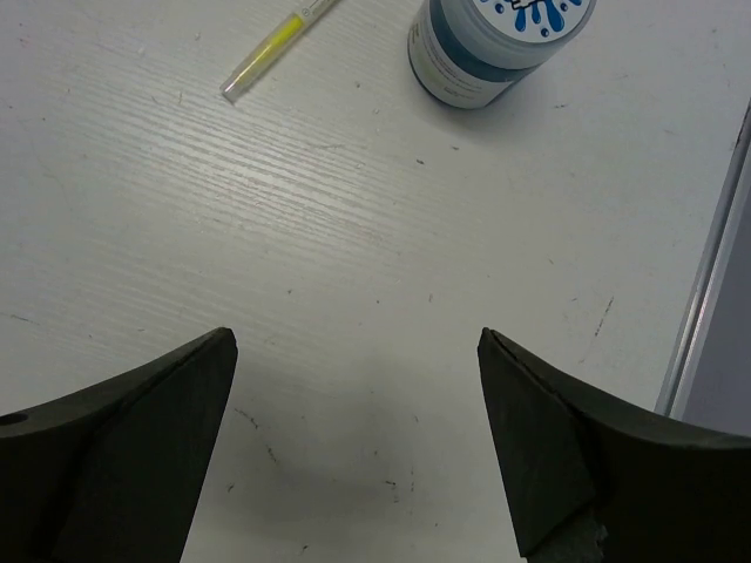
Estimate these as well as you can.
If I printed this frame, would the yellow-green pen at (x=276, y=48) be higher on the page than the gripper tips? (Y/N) Y
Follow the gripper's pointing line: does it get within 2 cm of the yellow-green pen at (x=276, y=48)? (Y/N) N
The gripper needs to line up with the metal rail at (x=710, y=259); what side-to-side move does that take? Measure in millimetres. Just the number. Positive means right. +219
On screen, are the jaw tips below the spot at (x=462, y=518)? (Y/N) N
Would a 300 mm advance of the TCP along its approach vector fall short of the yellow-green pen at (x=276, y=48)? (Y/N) N
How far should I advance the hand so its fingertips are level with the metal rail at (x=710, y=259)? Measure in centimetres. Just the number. 11.7
